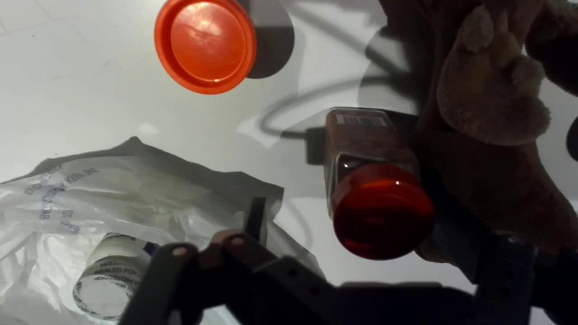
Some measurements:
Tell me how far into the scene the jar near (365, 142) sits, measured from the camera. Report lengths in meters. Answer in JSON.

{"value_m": 0.175}

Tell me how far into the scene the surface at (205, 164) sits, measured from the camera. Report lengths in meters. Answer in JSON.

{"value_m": 0.263}

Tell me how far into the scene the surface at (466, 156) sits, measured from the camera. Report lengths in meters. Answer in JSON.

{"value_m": 0.167}

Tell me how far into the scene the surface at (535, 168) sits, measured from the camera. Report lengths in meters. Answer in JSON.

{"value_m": 0.157}

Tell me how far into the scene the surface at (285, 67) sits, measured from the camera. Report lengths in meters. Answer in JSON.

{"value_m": 0.226}

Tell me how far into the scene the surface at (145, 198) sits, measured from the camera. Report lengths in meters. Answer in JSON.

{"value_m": 0.207}

